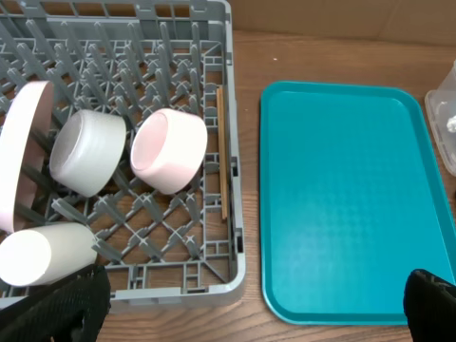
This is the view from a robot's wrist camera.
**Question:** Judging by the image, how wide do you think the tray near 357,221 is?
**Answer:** roughly 30.1 centimeters

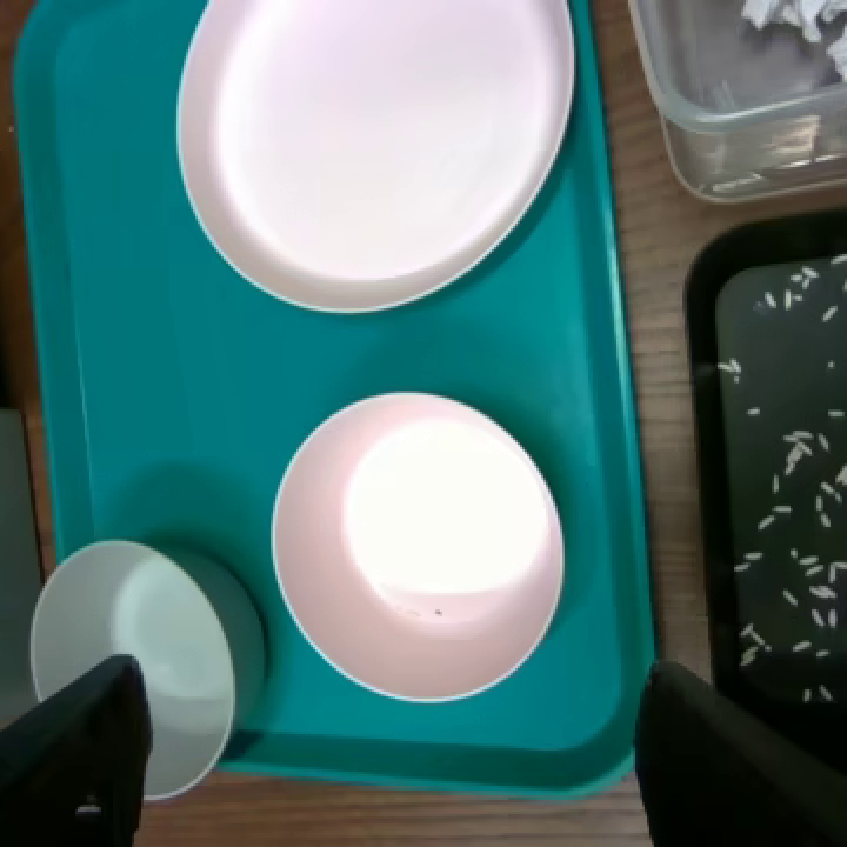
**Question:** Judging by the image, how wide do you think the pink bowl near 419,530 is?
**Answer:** roughly 11.9 centimeters

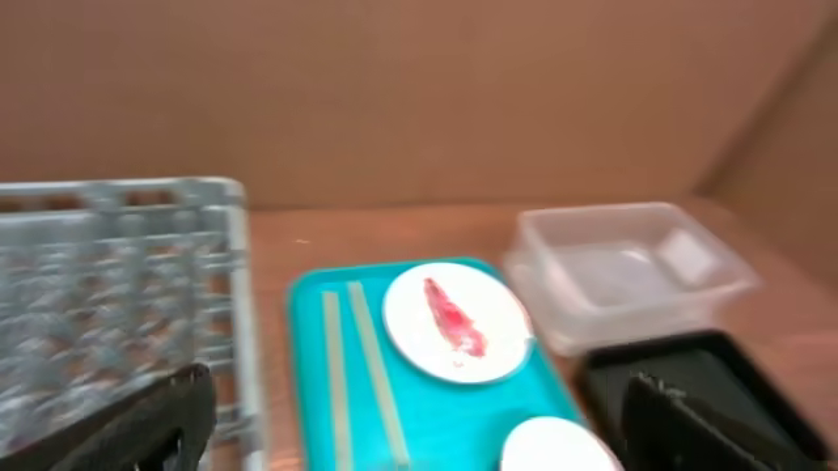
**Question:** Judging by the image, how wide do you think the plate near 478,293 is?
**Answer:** roughly 19.7 centimeters

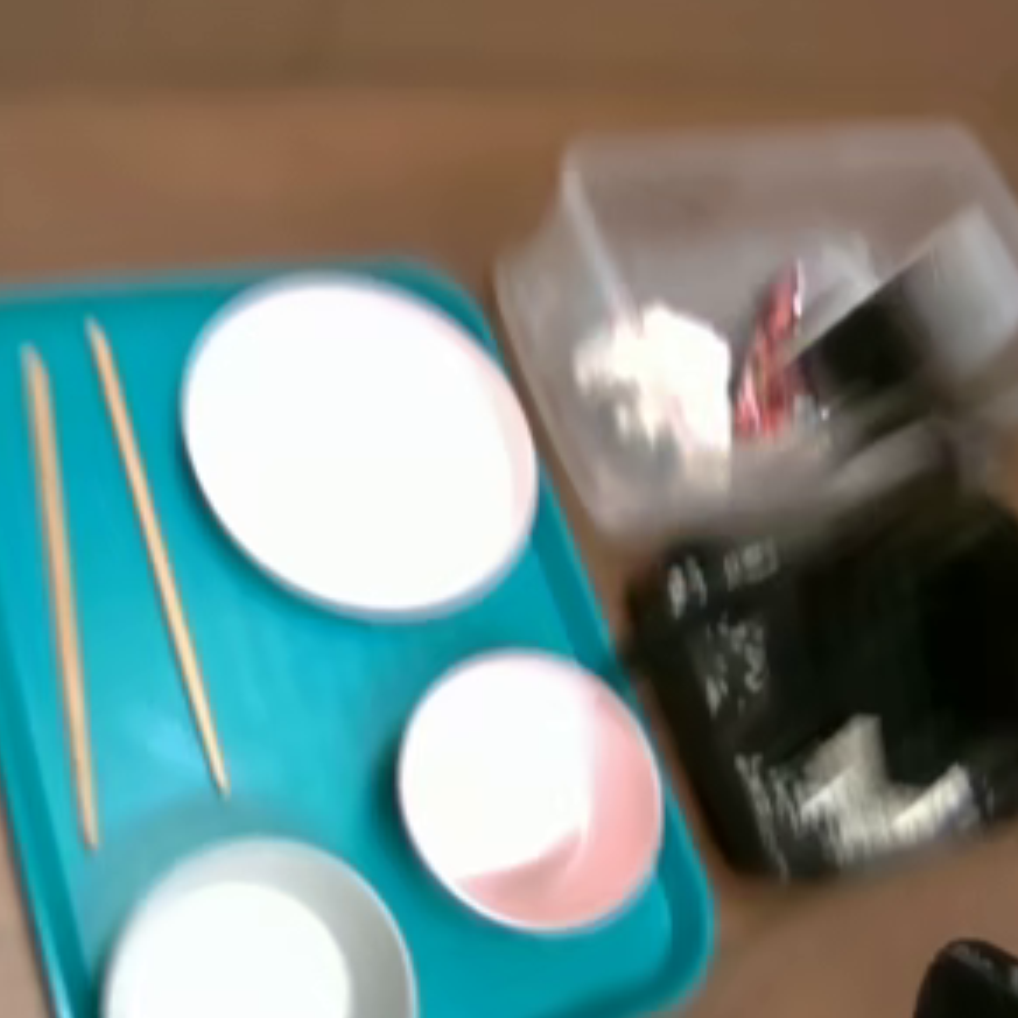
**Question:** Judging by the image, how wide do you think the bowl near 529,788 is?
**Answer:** roughly 12.7 centimeters

